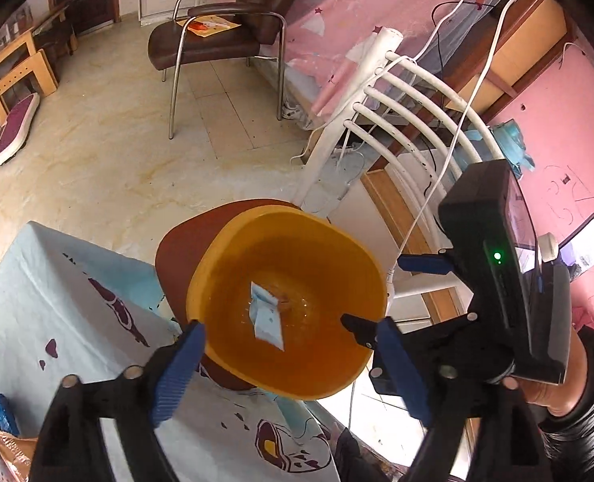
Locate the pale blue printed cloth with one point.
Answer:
(67, 305)

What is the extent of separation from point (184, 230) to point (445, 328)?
47.3 centimetres

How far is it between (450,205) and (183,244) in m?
0.461

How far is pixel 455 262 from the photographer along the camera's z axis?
175 millimetres

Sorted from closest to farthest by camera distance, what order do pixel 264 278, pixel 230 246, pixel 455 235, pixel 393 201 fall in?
pixel 455 235, pixel 230 246, pixel 393 201, pixel 264 278

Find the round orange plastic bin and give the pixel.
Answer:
(288, 369)

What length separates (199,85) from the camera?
114.6 centimetres

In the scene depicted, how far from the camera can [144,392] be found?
58 mm

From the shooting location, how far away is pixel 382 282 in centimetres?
31.1

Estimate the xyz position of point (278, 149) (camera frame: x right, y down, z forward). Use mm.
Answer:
(-84, -437, 1111)

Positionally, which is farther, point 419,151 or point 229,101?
point 229,101

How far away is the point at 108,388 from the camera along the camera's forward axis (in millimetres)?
56

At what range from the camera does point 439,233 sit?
0.320 metres

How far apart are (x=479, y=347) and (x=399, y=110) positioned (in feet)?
0.966

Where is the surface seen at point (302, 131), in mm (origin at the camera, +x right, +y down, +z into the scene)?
(29, -573, 1193)

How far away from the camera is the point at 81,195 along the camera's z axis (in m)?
0.765

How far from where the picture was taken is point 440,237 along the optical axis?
0.322 m

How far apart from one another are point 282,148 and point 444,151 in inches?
37.32

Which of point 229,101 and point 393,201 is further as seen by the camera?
point 229,101
